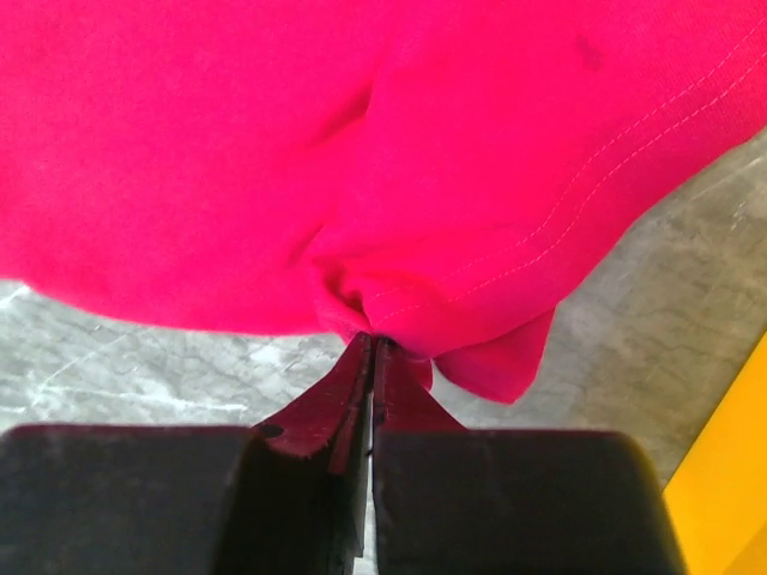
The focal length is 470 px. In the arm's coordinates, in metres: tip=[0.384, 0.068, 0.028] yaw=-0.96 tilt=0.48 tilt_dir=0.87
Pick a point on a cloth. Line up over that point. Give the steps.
Cloth: pixel (414, 170)
Where the gripper would land: (383, 322)
Offset right in the image: about 0.011 m
Offset up in the image: about 0.053 m
Image right, in the arm's axes = (cos(yaw), sin(yaw)) = (cos(-0.96), sin(-0.96)) = (0.574, -0.819)
Image up, in the arm's axes = (-sin(yaw), cos(yaw)) = (0.819, 0.574)
Move = offset right * image right + offset up * image up = 0.011 * (0.574, -0.819) + 0.053 * (0.819, 0.574) = (0.050, 0.021) m
Target = tip + move = (0.384, 0.068) + (0.050, 0.021) = (0.434, 0.089) m
Length of the move = sqrt(0.050^2 + 0.021^2) = 0.054 m
Already lined up (within 0.02 m)? 0.054 >= 0.02, so no
